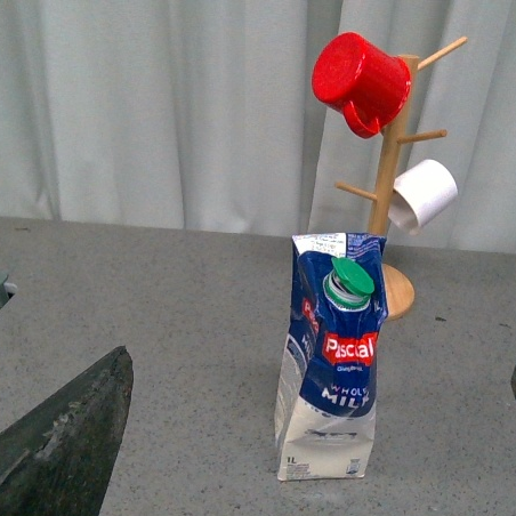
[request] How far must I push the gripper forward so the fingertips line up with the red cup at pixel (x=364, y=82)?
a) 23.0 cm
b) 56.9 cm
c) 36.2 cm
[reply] c) 36.2 cm
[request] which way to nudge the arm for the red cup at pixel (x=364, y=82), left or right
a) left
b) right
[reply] b) right
